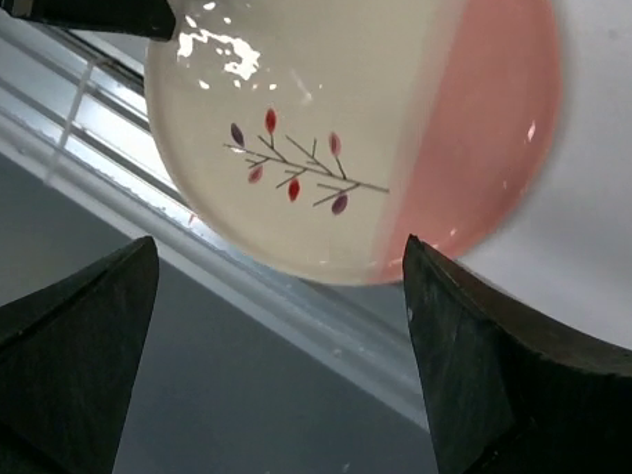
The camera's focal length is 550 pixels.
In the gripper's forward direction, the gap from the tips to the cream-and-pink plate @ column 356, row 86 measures 0.146 meters.
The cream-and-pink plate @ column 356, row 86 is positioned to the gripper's right.
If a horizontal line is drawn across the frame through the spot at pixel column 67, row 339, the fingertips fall above it.
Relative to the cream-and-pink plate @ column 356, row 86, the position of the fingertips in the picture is lower.
